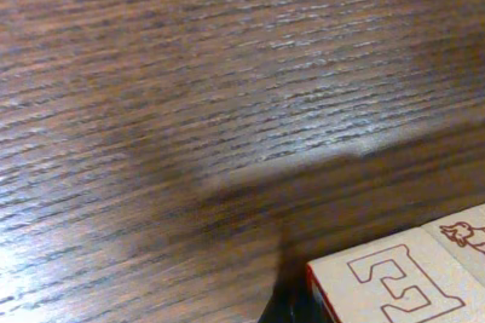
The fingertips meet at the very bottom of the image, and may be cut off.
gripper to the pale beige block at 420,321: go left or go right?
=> Should be right.
